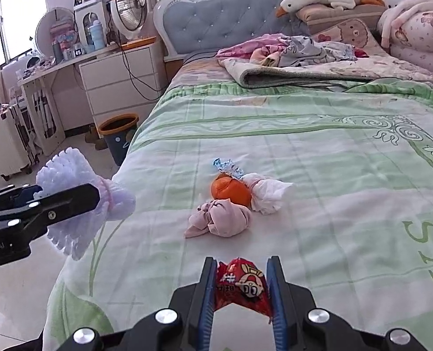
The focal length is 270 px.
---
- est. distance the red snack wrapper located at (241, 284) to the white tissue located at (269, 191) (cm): 22.9
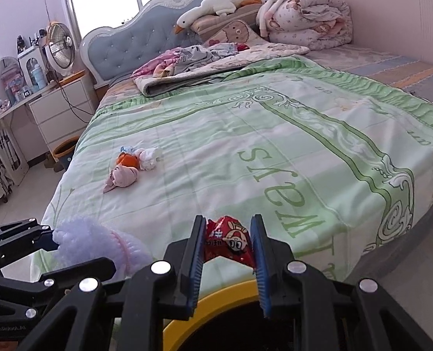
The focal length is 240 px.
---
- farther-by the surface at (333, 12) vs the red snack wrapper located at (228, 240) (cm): 109.0
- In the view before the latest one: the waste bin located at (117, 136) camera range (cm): 158.4
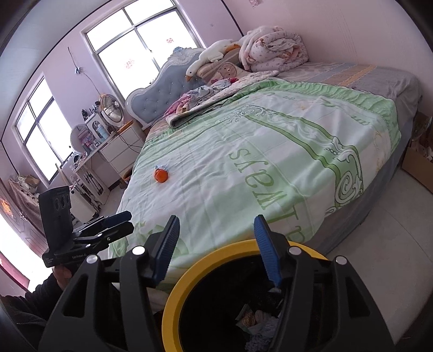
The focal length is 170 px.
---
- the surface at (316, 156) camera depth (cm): 31.1
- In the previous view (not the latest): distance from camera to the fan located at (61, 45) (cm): 151.6
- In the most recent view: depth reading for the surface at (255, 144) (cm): 43.6
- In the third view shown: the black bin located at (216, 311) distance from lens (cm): 26.9
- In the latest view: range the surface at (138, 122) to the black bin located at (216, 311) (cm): 237.7
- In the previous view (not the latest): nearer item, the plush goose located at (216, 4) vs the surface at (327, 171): surface at (327, 171)
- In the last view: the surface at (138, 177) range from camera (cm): 64.4
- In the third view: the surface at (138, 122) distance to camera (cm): 208.7
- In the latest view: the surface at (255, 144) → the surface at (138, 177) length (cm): 49.2
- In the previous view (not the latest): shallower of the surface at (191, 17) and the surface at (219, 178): surface at (219, 178)
